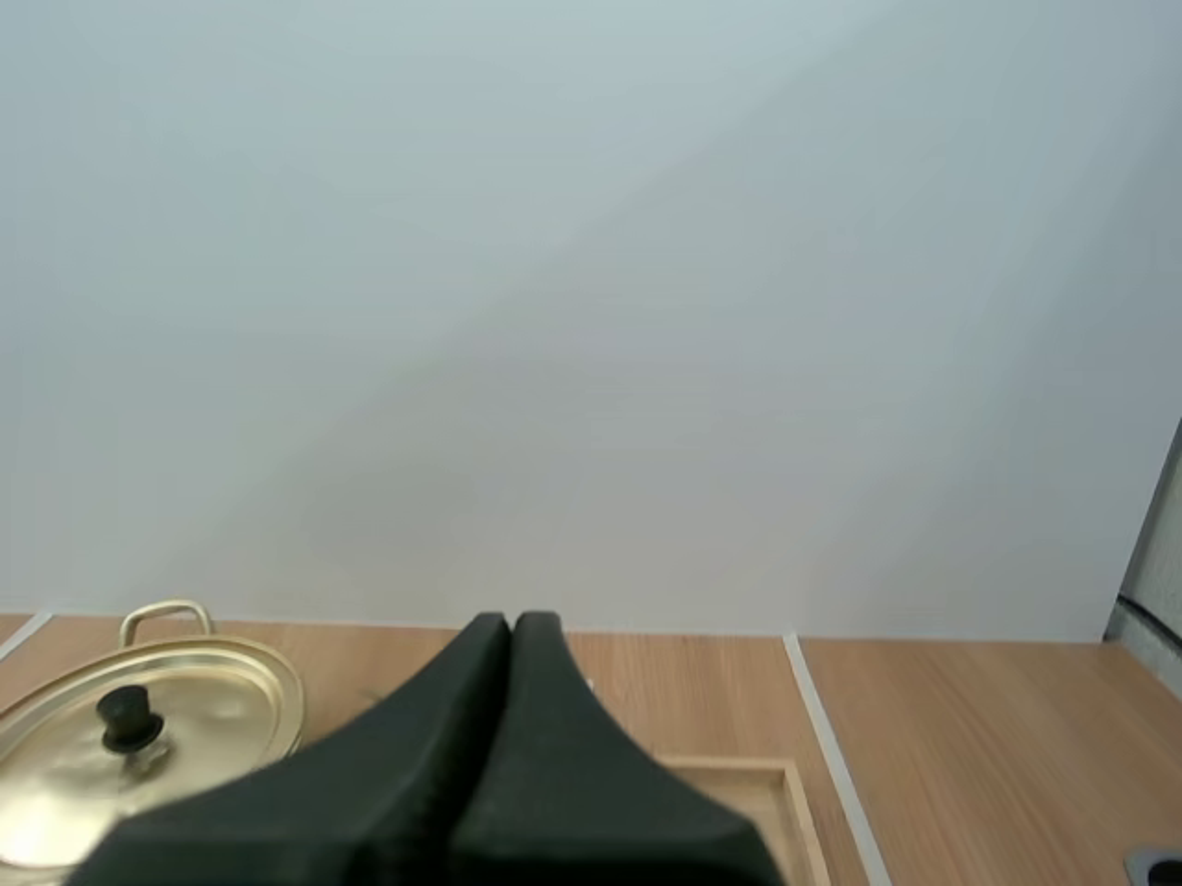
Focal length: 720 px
Q: The length of the black knob is what?
[A] 3.3 cm [B] 2.1 cm [C] 1.3 cm [D] 5.2 cm
A: A
Q: Which one is closer up, the black knob or the wooden tray?
[A] the wooden tray [B] the black knob
A: B
